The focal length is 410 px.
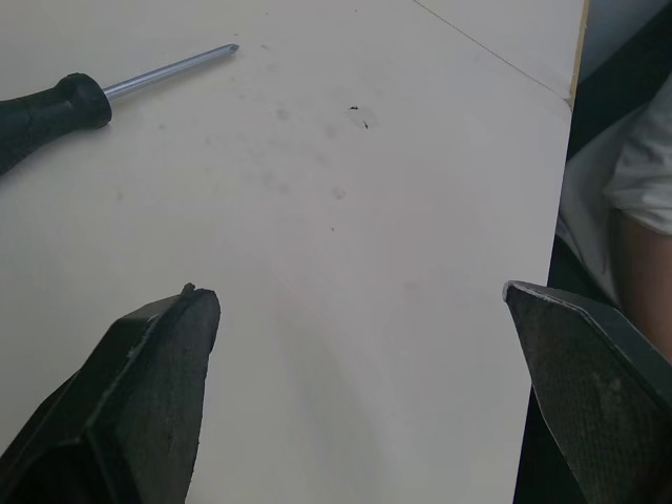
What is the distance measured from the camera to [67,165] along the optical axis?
156mm

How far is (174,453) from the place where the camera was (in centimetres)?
7.1

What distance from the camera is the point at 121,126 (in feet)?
0.556

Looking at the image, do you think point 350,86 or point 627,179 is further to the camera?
point 627,179

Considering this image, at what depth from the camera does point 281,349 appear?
152mm

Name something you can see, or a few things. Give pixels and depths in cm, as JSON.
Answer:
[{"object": "black-handled screwdriver", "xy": [47, 110], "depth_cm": 15.2}]

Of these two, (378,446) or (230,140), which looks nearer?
(378,446)

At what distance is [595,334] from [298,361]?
0.343ft

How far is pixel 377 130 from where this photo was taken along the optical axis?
0.218m

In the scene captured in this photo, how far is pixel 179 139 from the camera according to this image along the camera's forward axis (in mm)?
178

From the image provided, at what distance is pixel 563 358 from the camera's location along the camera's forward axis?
7.7cm

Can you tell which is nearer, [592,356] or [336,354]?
[592,356]

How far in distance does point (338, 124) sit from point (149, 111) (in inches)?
3.49

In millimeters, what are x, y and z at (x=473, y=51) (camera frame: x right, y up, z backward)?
(96, 139, -283)

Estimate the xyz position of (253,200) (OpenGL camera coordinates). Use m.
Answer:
(-0.035, 0.023, -0.179)

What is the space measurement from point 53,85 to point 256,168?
0.086 meters

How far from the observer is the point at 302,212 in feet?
0.605

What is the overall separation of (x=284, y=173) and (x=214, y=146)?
32mm
